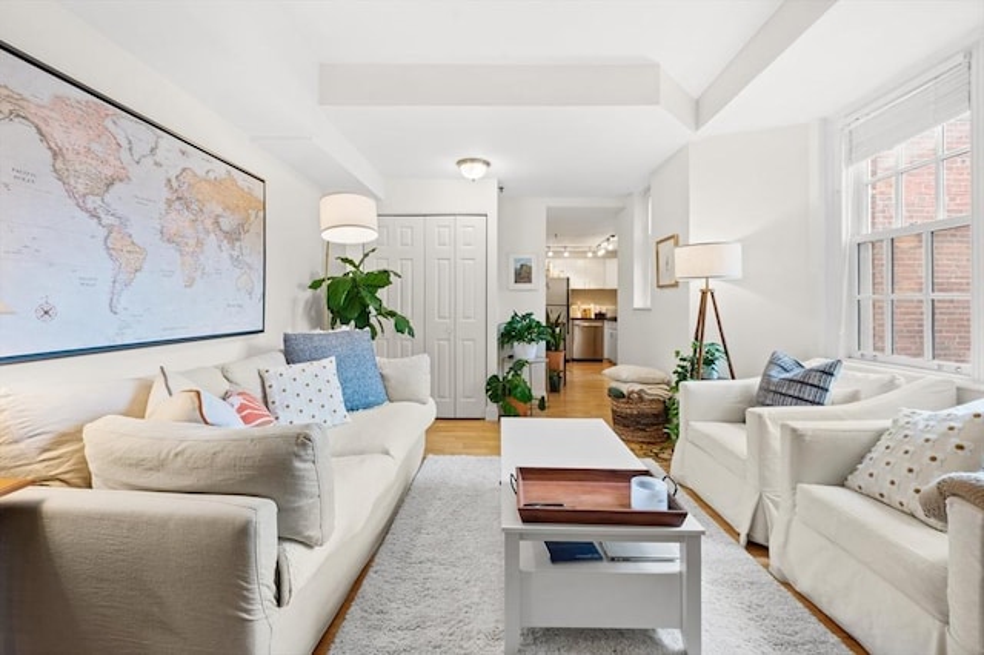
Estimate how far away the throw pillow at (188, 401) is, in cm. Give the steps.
Edges: (144, 414), (245, 425)
True span ≈ 32.2 cm
Apparent span = √((245 − 144)² + (425 − 414)²) = 102 px
Focal length ≈ 470 px
Depth = focal length × true span / apparent span = 470 × 32.2 / 102 = 148.4 cm
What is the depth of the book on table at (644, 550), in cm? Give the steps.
Edges: (603, 551), (679, 552)
True span ≈ 26.1 cm
Apparent span = √((679 − 603)² + (552 − 551)²) = 76 px
Depth = focal length × true span / apparent span = 470 × 26.1 / 76 = 161.4 cm
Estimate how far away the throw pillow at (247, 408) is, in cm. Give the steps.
Edges: (235, 390), (263, 426)
True span ≈ 19.2 cm
Apparent span = √((263 − 235)² + (426 − 390)²) = 46 px
Depth = focal length × true span / apparent span = 470 × 19.2 / 46 = 196.2 cm
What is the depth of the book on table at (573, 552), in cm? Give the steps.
Edges: (547, 552), (602, 552)
True span ≈ 18.4 cm
Apparent span = 602 − 547 = 55 px
Depth = focal length × true span / apparent span = 470 × 18.4 / 55 = 157.2 cm
